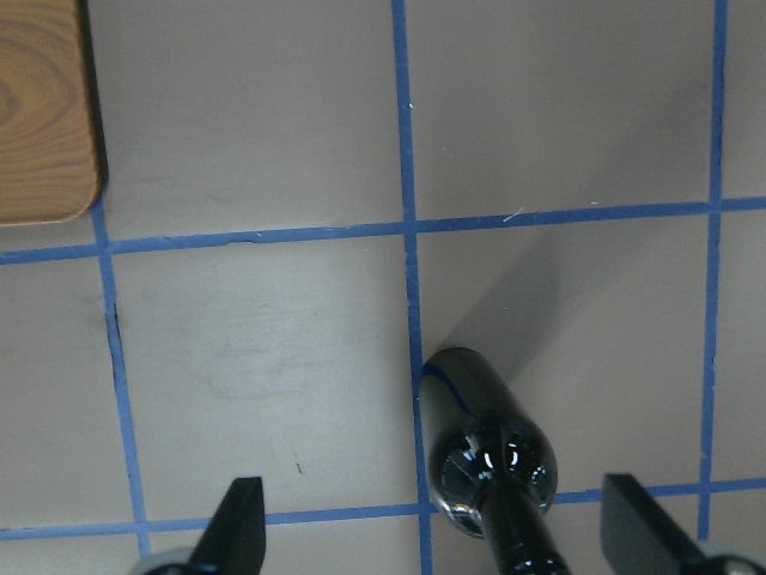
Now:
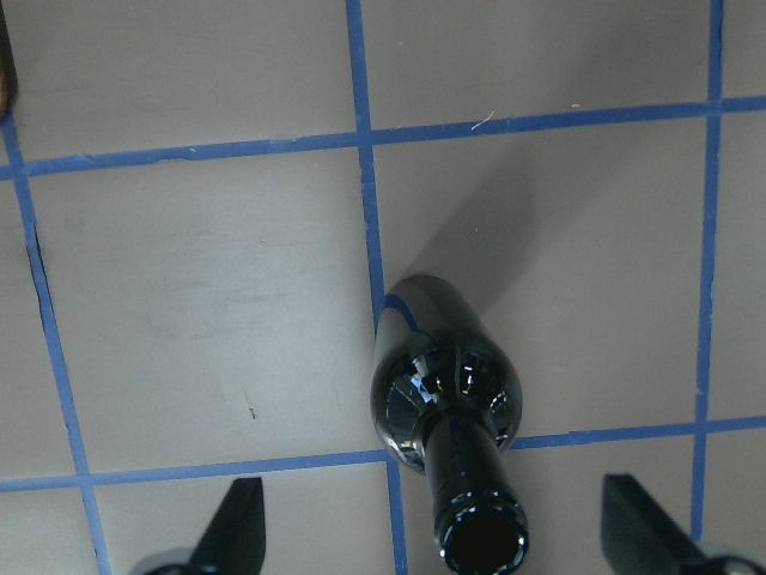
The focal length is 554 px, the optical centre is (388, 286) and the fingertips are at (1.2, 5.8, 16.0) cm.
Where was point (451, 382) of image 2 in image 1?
[499, 459]
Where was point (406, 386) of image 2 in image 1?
[460, 459]
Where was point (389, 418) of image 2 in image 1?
[445, 486]
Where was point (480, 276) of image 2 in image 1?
[509, 349]
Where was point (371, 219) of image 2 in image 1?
[413, 297]
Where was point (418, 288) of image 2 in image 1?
[458, 363]
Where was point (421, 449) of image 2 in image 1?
[478, 516]
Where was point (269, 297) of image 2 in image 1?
[320, 364]
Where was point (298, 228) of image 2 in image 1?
[348, 303]
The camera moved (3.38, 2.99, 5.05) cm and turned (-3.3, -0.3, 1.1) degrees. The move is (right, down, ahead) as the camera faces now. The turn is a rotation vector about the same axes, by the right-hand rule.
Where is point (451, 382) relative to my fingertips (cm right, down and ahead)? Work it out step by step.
Match in image 1: (499, 459)
Lens distortion: small
Without the rotation = (499, 459) rotated by (3.3, 0.3, -1.1) degrees = (503, 423)
Shift in x = 503 - 451 = 52 px
Pixels from centre = 503 - 388 = 115 px
Depth = (focal length × move right - pixels from centre × move ahead) / shift = (554 × 3.38 - 115 × 5.05) / 52 = (1872.52 - 580.75) / 52 = 1291.77 / 52 = 24.8 cm
Right of the camera = (x - centre x) × depth / focal length = (451 - 388) × 24.8 / 554 = 2.8 cm
Down from the camera = (y - centre y) × depth / focal length = (382 - 286) × 24.8 / 554 = 4.3 cm
Offset = (right, down, depth) - fingertips = (2.8, 4.3, 24.8) - (1.2, 5.8, 16.0) = (1.6, -1.5, 8.8) cm
Would closing now pinch that exact spot? no
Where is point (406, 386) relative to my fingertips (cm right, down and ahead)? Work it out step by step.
Match in image 1: (460, 459)
Lens distortion: small
Without the rotation = (460, 459) rotated by (3.3, 0.3, -1.1) degrees = (465, 423)
Shift in x = 465 - 406 = 59 px
Pixels from centre = 465 - 388 = 77 px
Depth = (focal length × move right - pixels from centre × move ahead) / shift = (554 × 3.38 - 77 × 5.05) / 59 = (1872.52 - 388.85) / 59 = 1483.67 / 59 = 25.1 cm
Right of the camera = (x - centre x) × depth / focal length = (406 - 388) × 25.1 / 554 = 0.8 cm
Down from the camera = (y - centre y) × depth / focal length = (386 - 286) × 25.1 / 554 = 4.5 cm
Offset = (right, down, depth) - fingertips = (0.8, 4.5, 25.1) - (1.2, 5.8, 16.0) = (-0.4, -1.3, 9.1) cm
Would closing now pinch that exact spot? no
